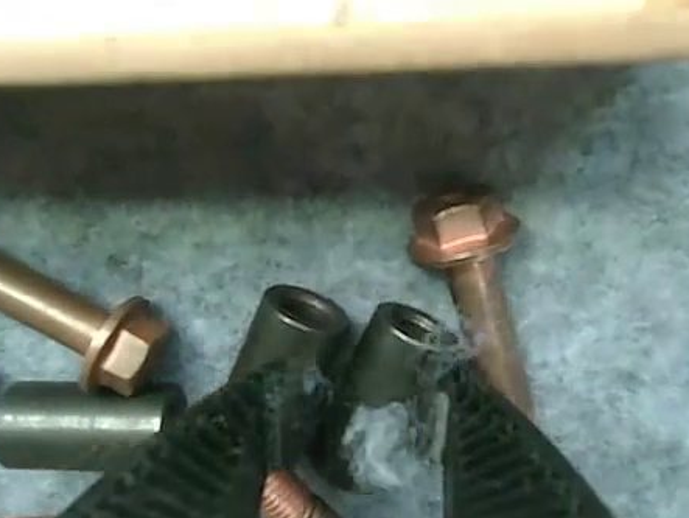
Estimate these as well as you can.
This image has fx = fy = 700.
<question>Checking: how far is the hex-head bolt at (465,226) from my camera right now in centimetres?</question>
<answer>roughly 12.2 cm</answer>
<question>At what distance from the camera does pixel (274,49) appear in centimetres?</question>
<answer>roughly 8.0 cm</answer>
<question>From the end-on sleeve at (409,335), how far is the hex-head bolt at (465,226) in centimetres?</question>
<answer>roughly 2.3 cm</answer>
<question>Please estimate how far pixel (274,49) lies from pixel (650,184). Measure in centimetres.</question>
<answer>roughly 8.3 cm</answer>
<question>Estimate how far pixel (258,287) lies from pixel (655,223) in the physical scene. Measure in centimetres.</question>
<answer>roughly 7.8 cm</answer>
<question>What is the direct line distance between pixel (643,73) and pixel (601,411) in centimetres?</question>
<answer>roughly 6.7 cm</answer>
<question>What's the range from the camera to pixel (258,287) in centimetres?</question>
<answer>roughly 14.3 cm</answer>
